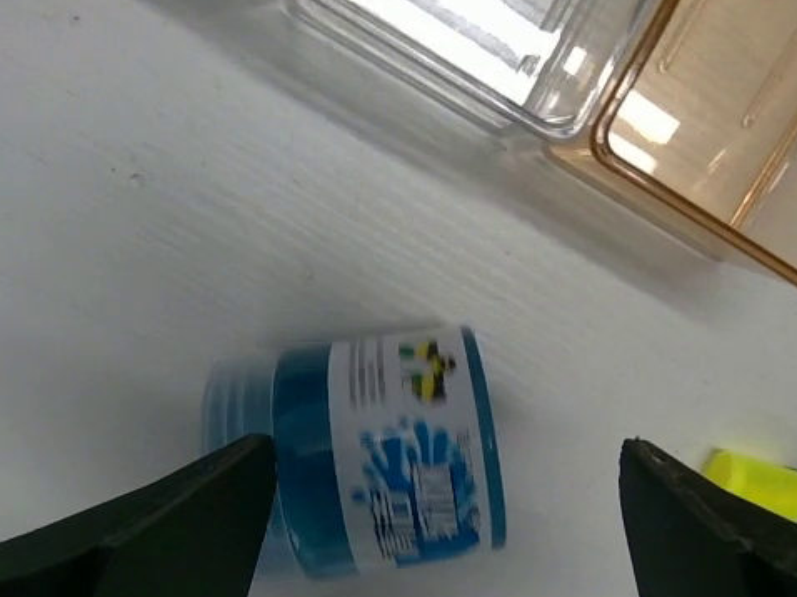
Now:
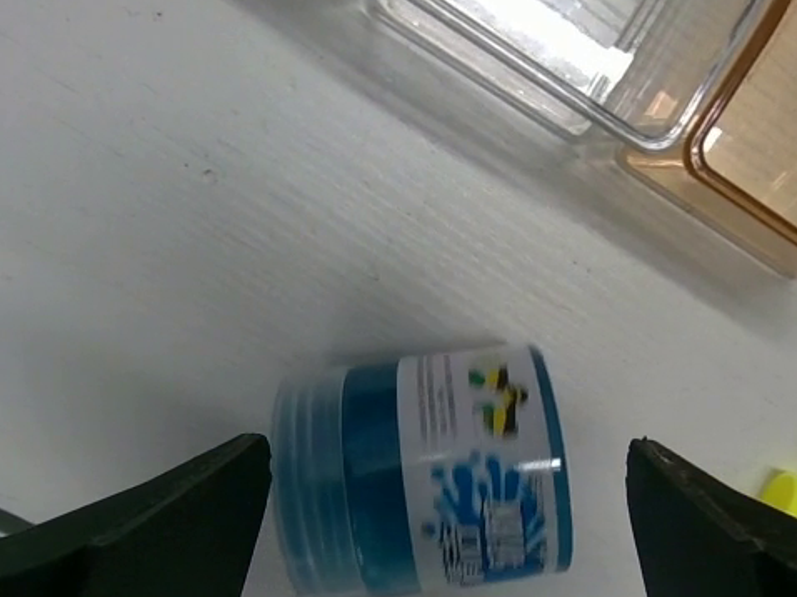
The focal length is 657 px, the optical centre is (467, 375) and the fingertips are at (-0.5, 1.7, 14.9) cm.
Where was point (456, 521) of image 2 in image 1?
[385, 486]
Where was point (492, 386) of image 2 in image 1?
[422, 357]
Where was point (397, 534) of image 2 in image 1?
[330, 513]
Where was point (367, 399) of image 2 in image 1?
[299, 381]
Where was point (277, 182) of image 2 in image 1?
[206, 183]
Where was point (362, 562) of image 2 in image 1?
[297, 545]
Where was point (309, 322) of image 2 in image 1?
[244, 320]
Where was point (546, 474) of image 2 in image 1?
[473, 445]
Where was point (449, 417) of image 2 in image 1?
[376, 393]
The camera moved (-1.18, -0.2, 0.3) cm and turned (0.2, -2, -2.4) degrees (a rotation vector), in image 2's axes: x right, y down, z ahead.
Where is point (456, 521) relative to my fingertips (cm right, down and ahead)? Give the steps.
Match in image 1: (385, 486)
Lens distortion: small
Without the rotation = (385, 486) rotated by (-0.2, 2, 2.4) degrees = (404, 485)
Disparity in x = 404 - 456 = -52 px
Pixels from centre = 404 - 467 = -63 px
Depth = (focal length × move right - pixels from centre × move ahead) / disparity = (657 × (-1.18) - (-63) × 0.3) / (-52) = (-775.26 - (-18.9)) / (-52) = -756.36 / (-52) = 14.5 cm
Right of the camera = (x - centre x) × depth / focal length = (456 - 467) × 14.5 / 657 = -0.2 cm
Down from the camera = (y - centre y) × depth / focal length = (521 - 375) × 14.5 / 657 = 3.2 cm
From the fingertips = (right, down, depth) - fingertips = (-0.2, 3.2, 14.5) - (-0.5, 1.7, 14.9) = (0.3, 1.5, -0.4) cm
Would the fingertips close on that exact spot? yes
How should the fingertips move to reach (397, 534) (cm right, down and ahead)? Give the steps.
Match in image 1: (330, 513)
Lens distortion: small
Without the rotation = (330, 513) rotated by (-0.2, 2, 2.4) degrees = (348, 509)
Disparity in x = 348 - 397 = -49 px
Pixels from centre = 348 - 467 = -119 px
Depth = (focal length × move right - pixels from centre × move ahead) / disparity = (657 × (-1.18) - (-119) × 0.3) / (-49) = (-775.26 - (-35.7)) / (-49) = -739.56 / (-49) = 15.1 cm
Right of the camera = (x - centre x) × depth / focal length = (397 - 467) × 15.1 / 657 = -1.6 cm
Down from the camera = (y - centre y) × depth / focal length = (534 - 375) × 15.1 / 657 = 3.7 cm
From the fingertips = (right, down, depth) - fingertips = (-1.6, 3.7, 15.1) - (-0.5, 1.7, 14.9) = (-1.1, 2.0, 0.2) cm
Would the fingertips close on that exact spot? maybe
